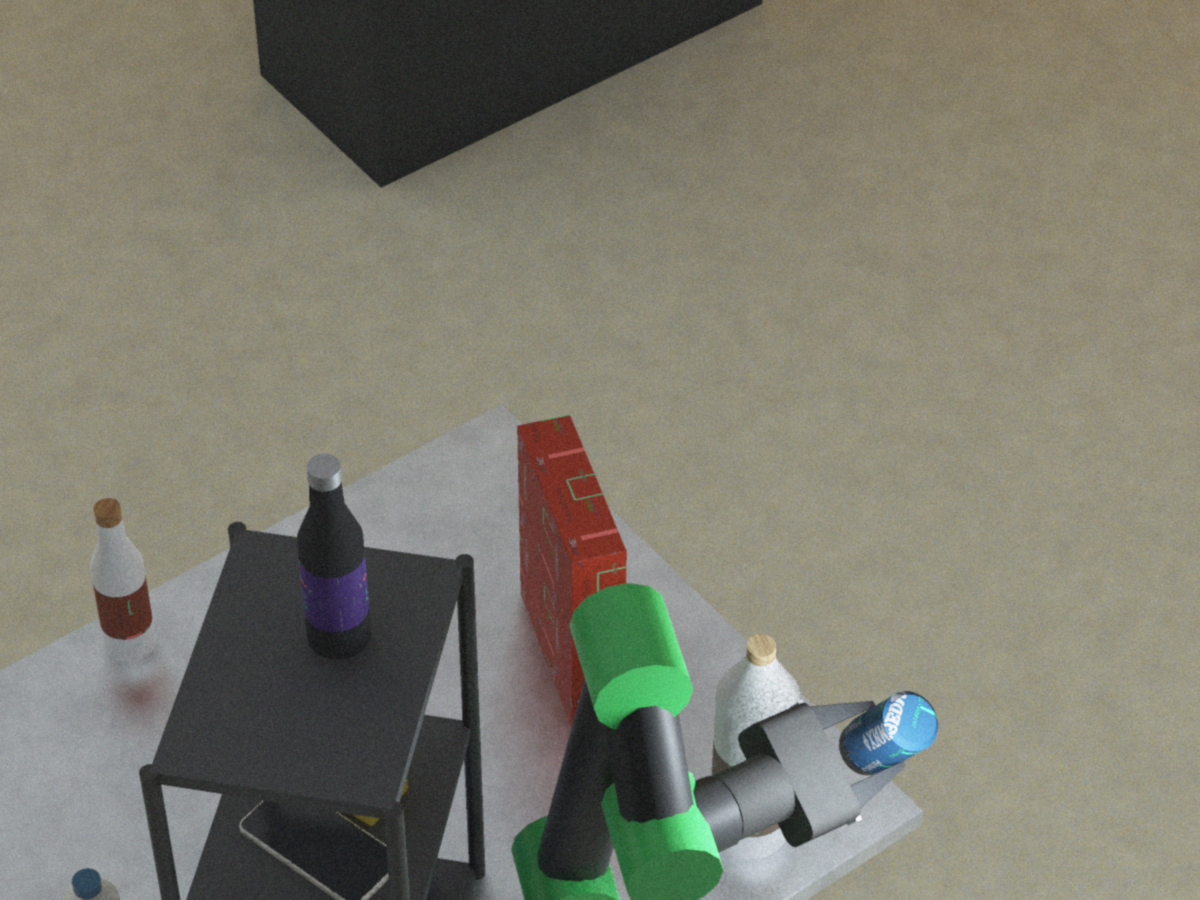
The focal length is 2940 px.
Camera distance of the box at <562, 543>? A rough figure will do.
Roughly 3.1 metres.
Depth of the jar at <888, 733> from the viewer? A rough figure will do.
That's 2.9 metres.
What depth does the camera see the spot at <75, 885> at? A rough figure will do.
3.0 metres, roughly.
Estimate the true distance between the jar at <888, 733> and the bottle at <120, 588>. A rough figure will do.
That's roughly 0.9 metres.
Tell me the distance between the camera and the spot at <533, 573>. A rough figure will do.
Around 3.4 metres.
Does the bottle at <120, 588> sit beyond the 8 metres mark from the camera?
no
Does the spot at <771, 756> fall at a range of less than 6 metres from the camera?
yes
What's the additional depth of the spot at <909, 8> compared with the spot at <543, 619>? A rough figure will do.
The gap is 2.0 metres.
